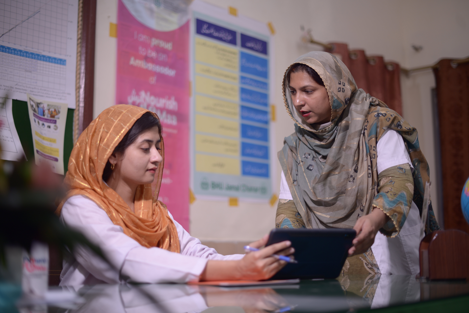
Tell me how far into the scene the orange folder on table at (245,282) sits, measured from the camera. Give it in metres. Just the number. 1.537
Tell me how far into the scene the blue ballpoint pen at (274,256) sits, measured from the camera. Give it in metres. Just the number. 1.539
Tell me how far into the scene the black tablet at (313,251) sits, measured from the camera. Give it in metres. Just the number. 1.578
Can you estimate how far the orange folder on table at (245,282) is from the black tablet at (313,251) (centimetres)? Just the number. 19.7
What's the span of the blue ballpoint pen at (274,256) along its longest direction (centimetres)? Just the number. 13.9
